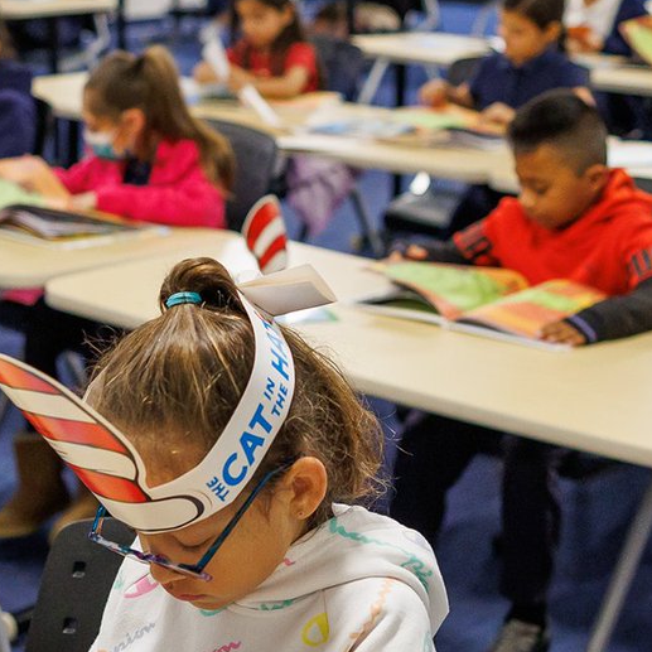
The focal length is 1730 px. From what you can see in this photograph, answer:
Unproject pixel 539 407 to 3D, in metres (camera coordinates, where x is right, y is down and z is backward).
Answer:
(0.30, 0.11, -2.41)

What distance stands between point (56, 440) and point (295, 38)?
13.8 feet

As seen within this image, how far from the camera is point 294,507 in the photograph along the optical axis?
131 cm

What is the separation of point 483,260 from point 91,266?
0.72 m

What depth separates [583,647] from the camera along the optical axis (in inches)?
126

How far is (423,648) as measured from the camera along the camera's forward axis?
1.29 metres

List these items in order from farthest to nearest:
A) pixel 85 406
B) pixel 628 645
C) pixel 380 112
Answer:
pixel 380 112
pixel 628 645
pixel 85 406

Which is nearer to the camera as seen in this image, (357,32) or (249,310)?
(249,310)

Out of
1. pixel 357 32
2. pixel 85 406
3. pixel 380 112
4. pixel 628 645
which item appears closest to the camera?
pixel 85 406

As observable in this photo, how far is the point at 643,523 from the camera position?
298cm

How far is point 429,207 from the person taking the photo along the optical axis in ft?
15.1

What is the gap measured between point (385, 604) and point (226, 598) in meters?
0.12

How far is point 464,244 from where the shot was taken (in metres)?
3.18

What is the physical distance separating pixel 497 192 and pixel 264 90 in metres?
0.99

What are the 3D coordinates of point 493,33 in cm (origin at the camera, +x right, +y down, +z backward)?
(109, -190, -1126)

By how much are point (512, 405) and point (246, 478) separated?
123 cm

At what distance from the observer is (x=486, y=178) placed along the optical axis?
409cm

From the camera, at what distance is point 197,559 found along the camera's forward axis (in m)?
1.27

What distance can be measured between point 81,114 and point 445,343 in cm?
224

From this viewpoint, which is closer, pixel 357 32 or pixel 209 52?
pixel 209 52

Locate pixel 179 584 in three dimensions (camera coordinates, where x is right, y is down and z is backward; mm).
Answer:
(-108, 192, -1292)

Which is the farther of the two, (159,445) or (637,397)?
(637,397)

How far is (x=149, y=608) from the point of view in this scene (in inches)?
57.1
